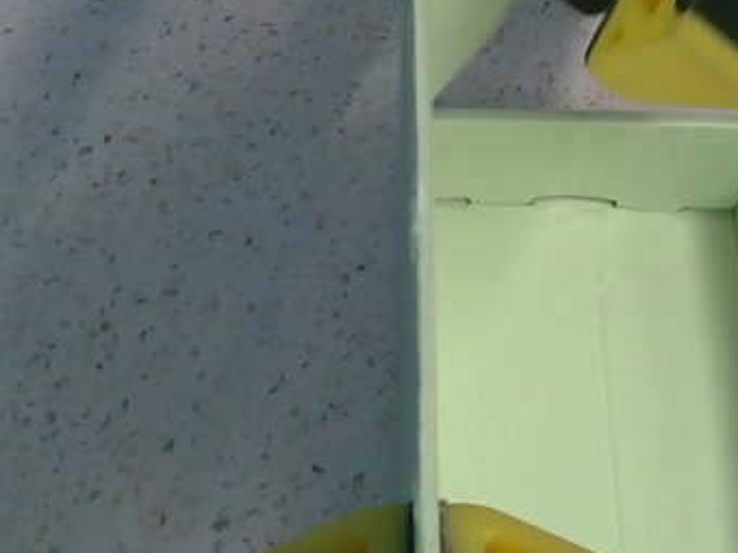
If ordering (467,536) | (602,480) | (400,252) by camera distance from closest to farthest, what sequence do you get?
(467,536), (602,480), (400,252)

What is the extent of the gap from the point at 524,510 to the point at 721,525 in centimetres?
5.3

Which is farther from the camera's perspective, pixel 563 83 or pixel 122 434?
pixel 563 83

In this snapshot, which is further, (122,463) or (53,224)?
(53,224)

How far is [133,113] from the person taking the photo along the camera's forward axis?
275 mm

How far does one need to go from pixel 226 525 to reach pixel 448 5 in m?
0.15

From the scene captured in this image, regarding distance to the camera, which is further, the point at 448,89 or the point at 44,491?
the point at 448,89

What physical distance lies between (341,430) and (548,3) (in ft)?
0.52

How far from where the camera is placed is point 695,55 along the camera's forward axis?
0.15m

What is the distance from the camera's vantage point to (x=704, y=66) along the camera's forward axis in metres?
0.15

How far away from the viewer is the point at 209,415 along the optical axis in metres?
0.24

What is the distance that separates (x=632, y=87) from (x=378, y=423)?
0.387 feet

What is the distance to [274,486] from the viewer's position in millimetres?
236

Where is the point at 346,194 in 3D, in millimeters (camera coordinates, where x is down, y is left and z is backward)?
(-26, 7, -263)

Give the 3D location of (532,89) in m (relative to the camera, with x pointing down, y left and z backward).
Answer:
(-0.061, -0.054, -0.271)

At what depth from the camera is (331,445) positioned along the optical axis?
239 mm

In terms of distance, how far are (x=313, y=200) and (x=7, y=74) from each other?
11.2 centimetres

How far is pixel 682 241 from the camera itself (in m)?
0.25

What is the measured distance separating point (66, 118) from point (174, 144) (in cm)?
3.7

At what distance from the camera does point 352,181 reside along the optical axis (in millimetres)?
264

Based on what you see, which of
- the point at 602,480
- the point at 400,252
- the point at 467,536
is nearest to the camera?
the point at 467,536

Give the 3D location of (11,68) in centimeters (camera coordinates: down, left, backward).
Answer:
(-6.9, 11.8, -28.2)

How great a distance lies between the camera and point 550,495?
8.99 inches
